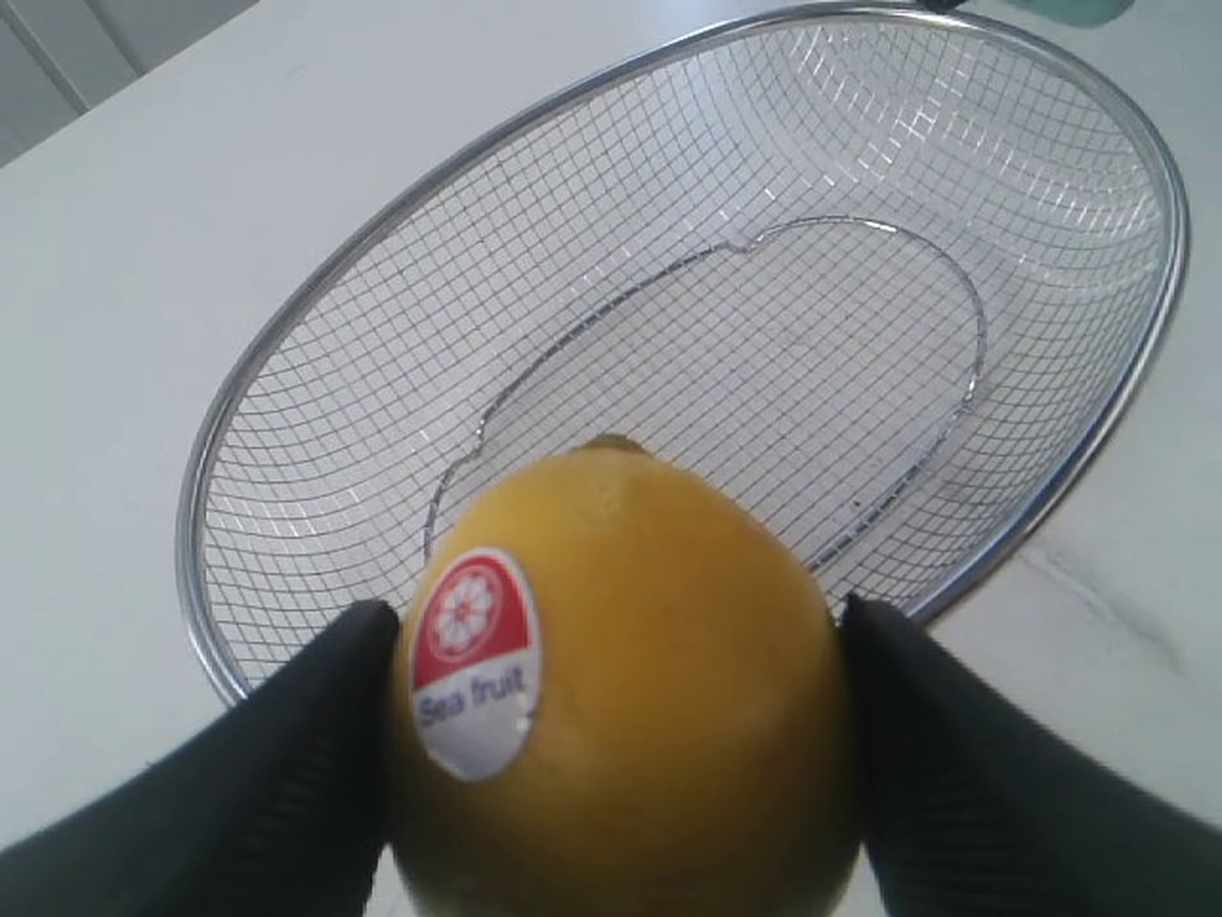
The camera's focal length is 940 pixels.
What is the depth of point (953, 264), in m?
0.333
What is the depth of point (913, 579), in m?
0.266
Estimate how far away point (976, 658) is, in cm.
26.3
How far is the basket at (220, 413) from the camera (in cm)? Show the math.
Physical size ≈ 26.6 cm
Edge pixels: (220, 388), (1182, 277)
Size in pixels = √((1182 − 220)² + (388 − 277)²) = 968 px
Depth = focal length × physical size / size in pixels = 940 × 26.6 / 968 = 25.8 cm
